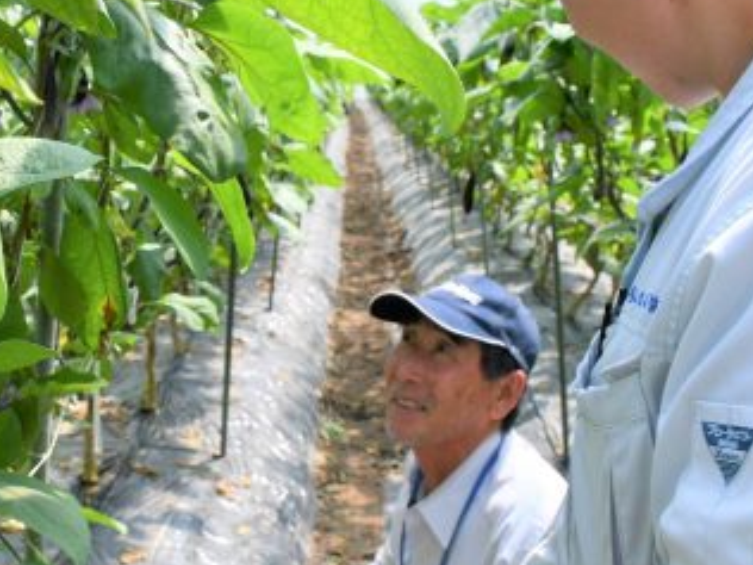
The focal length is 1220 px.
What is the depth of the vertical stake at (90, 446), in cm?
332.2
